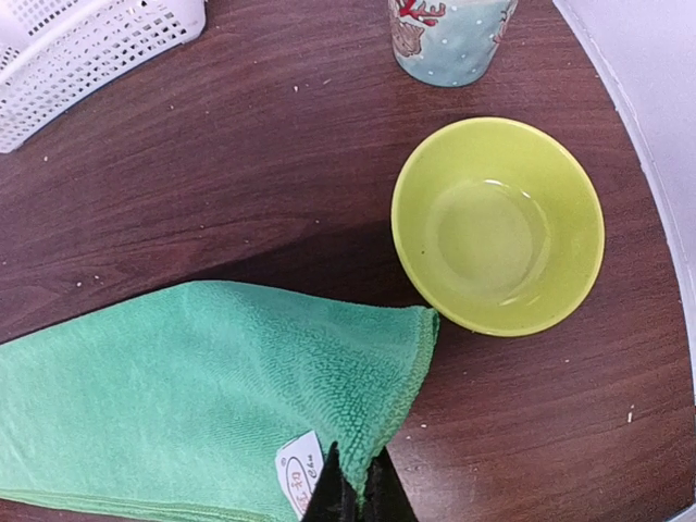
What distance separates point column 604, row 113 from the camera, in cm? roughly 22.8 centimeters
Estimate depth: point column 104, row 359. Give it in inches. roughly 8.4 inches
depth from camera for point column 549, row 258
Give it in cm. roughly 19.3 centimeters
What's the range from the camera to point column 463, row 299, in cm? roughly 19.7 centimeters
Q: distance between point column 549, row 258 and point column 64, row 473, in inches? roughly 15.3 inches
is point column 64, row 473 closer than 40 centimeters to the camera yes
